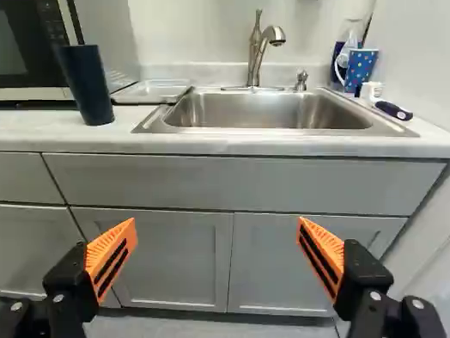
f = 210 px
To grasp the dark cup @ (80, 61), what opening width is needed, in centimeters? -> 7.8 cm.
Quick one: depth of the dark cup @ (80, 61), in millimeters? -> 428 mm.
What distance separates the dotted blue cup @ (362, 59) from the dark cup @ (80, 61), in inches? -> 34.1 in.
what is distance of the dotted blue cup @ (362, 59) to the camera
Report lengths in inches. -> 28.0 in.
